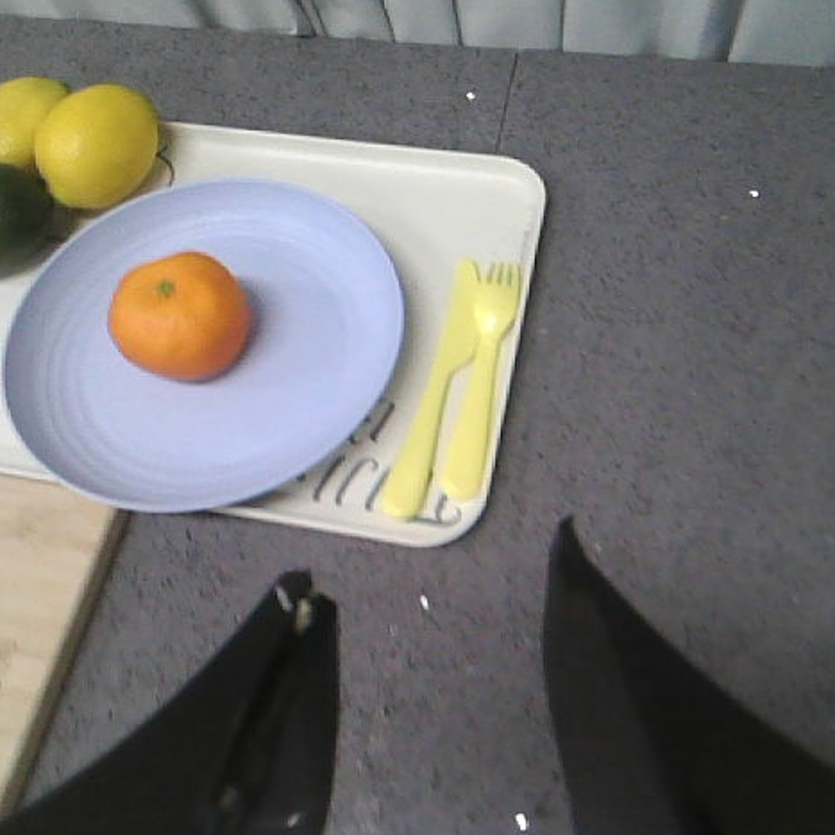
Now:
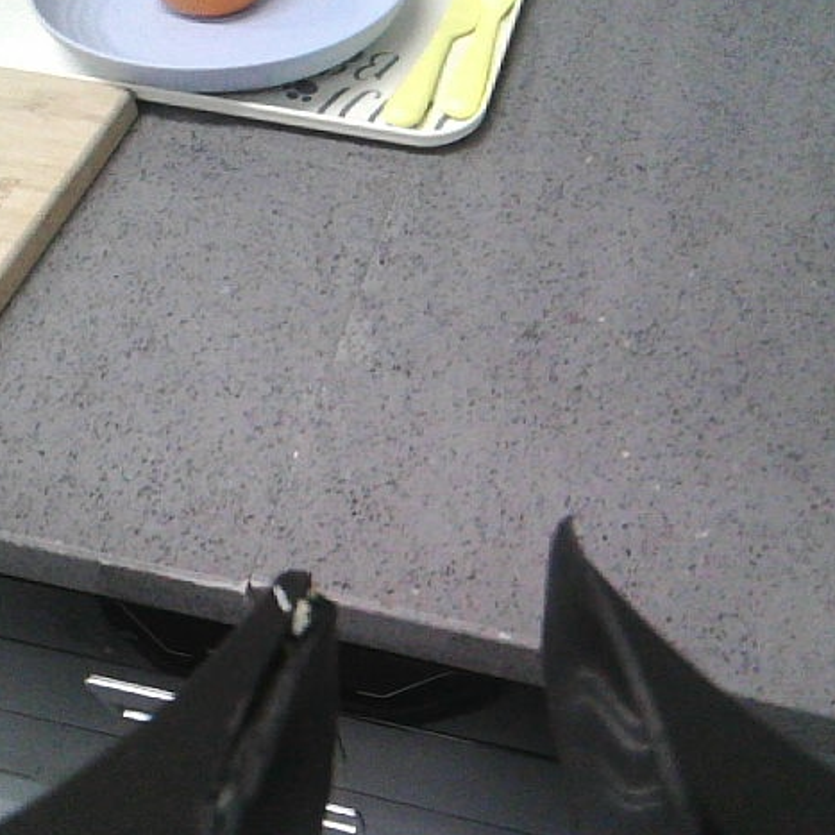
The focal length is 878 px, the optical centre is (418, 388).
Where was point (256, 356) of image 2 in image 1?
out of view
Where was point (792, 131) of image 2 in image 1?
[818, 490]
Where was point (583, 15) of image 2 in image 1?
[586, 316]
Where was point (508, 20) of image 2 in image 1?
[509, 342]
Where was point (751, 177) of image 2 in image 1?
[774, 566]
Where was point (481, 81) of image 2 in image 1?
[481, 444]
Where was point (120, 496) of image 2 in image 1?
out of view
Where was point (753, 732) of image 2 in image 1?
on the gripper
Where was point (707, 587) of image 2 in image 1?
out of view
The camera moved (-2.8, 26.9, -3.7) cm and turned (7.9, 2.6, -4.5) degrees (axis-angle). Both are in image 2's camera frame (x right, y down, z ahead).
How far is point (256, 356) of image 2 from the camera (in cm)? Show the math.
Match in image 1: out of view, so can't triangulate
Estimated depth ≈ 39.0 cm
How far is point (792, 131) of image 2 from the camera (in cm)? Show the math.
Match in image 1: (818, 490)
Lens distortion: small
Without the rotation = (818, 490) rotated by (-7.9, -2.6, 4.5) degrees = (767, 642)
Shift in y = 642 - 131 = 511 px
Pixels from centre = 642 - 388 = 254 px
Depth = (focal length × move down - pixels from centre × move ahead) / shift = (878 × 26.9 - 254 × (-3.7)) / 511 = (23618.2 - (-939.8)) / 511 = 24558 / 511 = 48.1 cm
